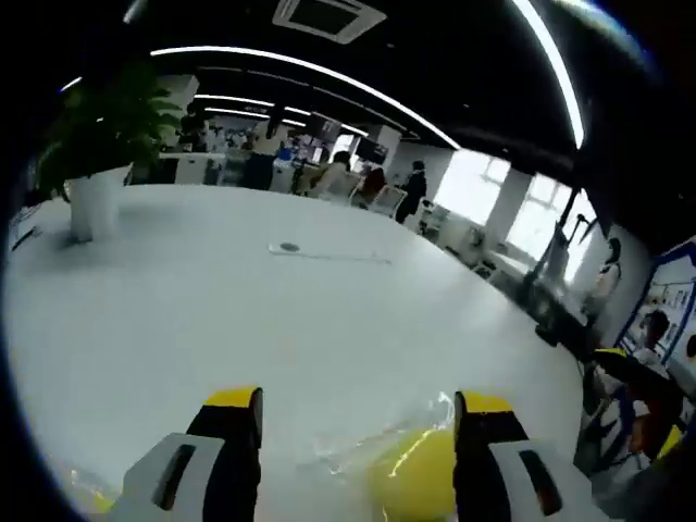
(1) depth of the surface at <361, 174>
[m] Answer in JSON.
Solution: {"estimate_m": 3.284}
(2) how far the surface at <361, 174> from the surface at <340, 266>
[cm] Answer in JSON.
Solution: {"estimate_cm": 329.1}
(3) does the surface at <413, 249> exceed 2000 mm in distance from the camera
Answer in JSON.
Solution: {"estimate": false}
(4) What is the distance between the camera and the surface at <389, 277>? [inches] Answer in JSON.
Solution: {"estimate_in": 18.6}
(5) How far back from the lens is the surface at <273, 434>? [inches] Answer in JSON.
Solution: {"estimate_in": 5.5}
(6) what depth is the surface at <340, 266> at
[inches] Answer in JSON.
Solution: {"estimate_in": 17.2}
